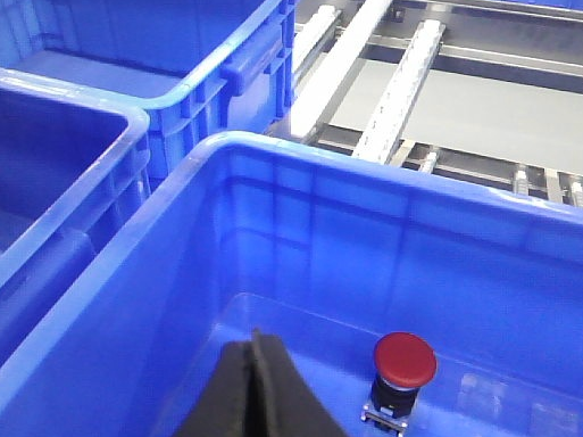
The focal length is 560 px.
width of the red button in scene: 3.8 cm
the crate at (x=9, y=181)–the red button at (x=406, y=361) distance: 39.1 cm
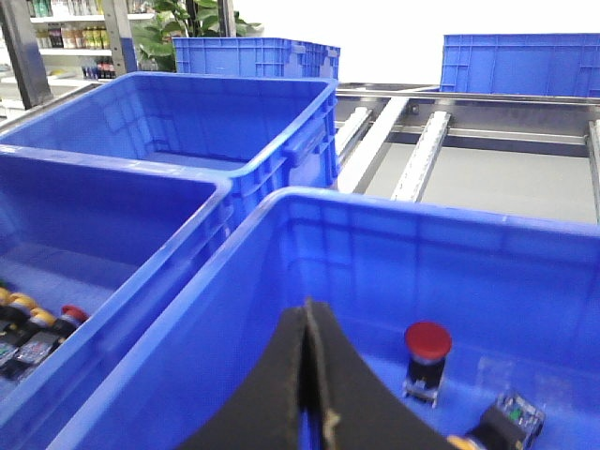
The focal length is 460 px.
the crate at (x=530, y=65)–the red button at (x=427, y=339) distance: 117.0 cm
